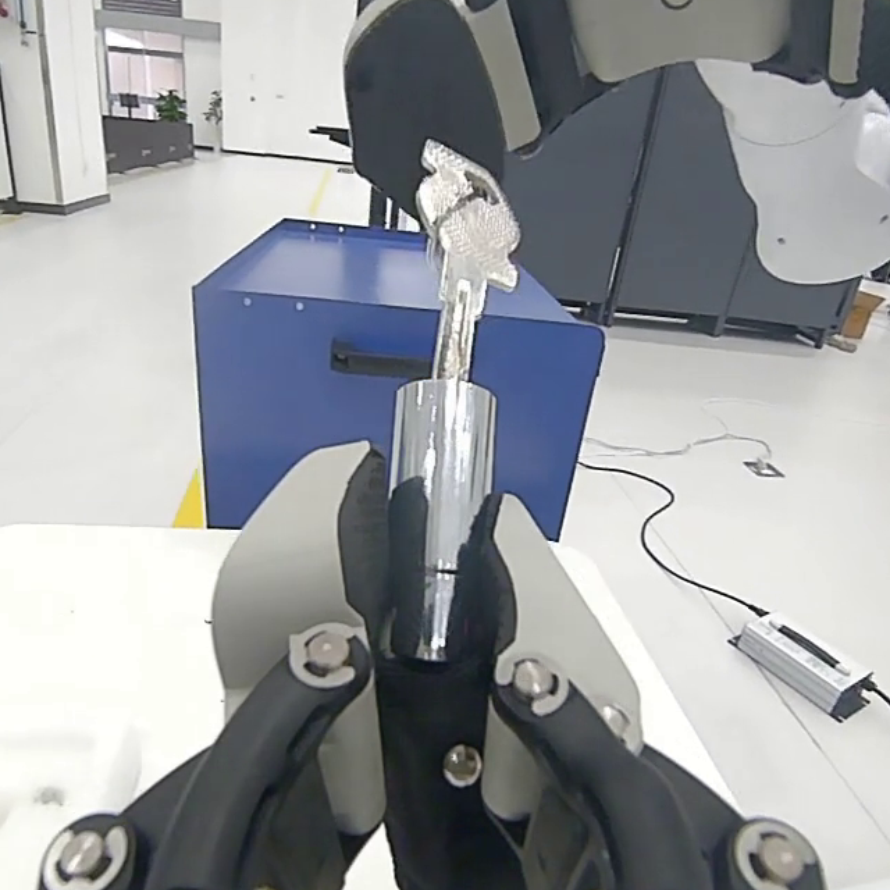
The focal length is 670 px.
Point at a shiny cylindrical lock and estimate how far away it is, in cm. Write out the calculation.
Location: (441, 458)
Edge pixels: (434, 661), (445, 379)
Size in pixels = sqrt((445 - 434)^2 + (661 - 379)^2) = 282 px
Real size ≈ 4.9 cm
Depth = focal length * real size / size in pixels = 670 * 4.9 / 282 = 11.6 cm
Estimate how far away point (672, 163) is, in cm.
368.2
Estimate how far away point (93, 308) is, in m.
3.326
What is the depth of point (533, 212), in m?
3.769
